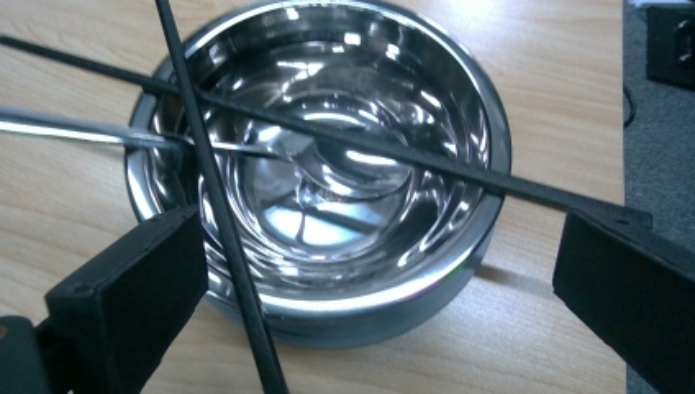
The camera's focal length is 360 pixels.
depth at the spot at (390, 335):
14.5 centimeters
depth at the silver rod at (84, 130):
11.3 centimeters
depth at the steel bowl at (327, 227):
15.9 centimeters
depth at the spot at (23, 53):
20.5 centimeters
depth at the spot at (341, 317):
10.7 centimeters
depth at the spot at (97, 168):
17.6 centimeters
